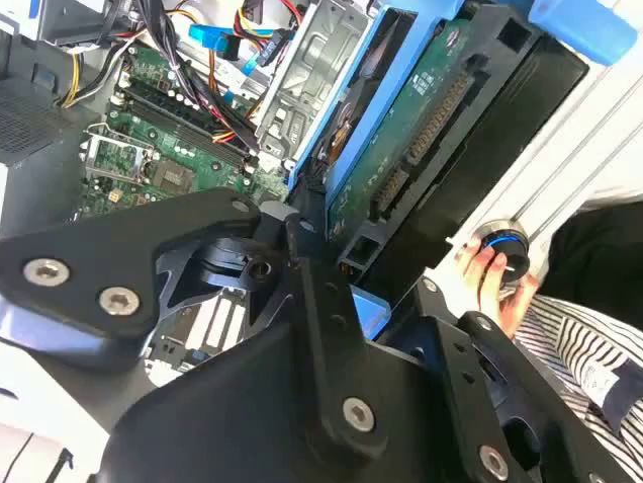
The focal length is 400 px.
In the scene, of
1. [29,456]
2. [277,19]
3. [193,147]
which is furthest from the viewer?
[29,456]

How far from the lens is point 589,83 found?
0.418 m

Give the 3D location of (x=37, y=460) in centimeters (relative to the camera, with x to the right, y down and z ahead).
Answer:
(-84.3, 64.9, 117.6)

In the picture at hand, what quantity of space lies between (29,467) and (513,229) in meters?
1.440

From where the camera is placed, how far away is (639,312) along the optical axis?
25.31 inches

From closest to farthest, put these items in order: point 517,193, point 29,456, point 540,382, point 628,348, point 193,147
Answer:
point 540,382, point 193,147, point 517,193, point 628,348, point 29,456

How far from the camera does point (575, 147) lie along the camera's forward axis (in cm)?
45.3

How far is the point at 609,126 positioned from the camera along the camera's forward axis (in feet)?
1.439

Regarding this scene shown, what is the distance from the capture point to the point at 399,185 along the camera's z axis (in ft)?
0.343

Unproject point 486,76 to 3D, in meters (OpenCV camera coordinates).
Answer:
(0.037, -0.036, 0.088)

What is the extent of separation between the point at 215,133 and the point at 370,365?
0.340 m

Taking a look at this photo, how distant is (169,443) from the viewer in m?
0.052

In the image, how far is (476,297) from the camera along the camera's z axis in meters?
0.483

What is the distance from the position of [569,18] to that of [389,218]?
57mm

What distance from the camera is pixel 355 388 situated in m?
0.067

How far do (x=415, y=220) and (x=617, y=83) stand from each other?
450mm

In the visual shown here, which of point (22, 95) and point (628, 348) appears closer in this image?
point (22, 95)

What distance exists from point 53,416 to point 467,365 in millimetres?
78

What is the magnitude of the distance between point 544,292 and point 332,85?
2.180 ft

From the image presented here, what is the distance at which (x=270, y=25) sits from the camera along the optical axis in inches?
15.45

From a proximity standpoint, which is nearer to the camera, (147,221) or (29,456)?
(147,221)

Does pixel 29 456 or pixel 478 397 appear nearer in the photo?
pixel 478 397

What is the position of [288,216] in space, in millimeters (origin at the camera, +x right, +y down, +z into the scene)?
(-10, -8, 122)
